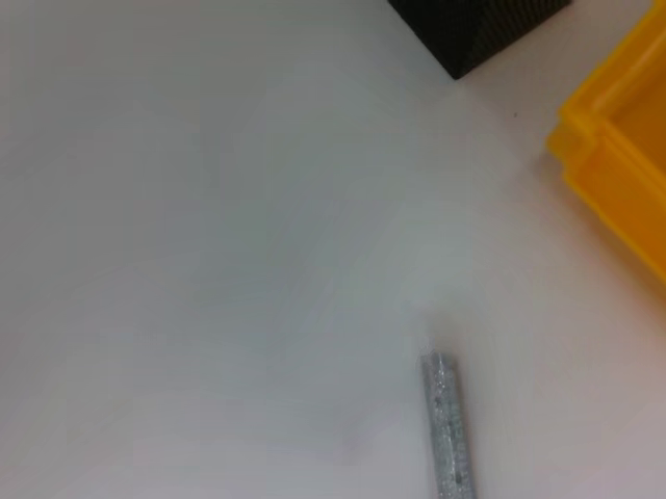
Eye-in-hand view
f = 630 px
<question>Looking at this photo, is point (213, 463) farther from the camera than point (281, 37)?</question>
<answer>no</answer>
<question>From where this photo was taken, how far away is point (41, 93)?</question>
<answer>27.0 cm</answer>
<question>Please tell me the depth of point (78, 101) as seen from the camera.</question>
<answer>26.9 cm</answer>
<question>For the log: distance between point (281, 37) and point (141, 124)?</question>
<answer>7.2 cm</answer>
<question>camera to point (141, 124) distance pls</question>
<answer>26.7 cm</answer>
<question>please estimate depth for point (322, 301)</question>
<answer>25.1 cm</answer>
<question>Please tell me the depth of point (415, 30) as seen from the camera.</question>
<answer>27.7 cm</answer>
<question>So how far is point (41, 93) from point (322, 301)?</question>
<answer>14.9 cm</answer>
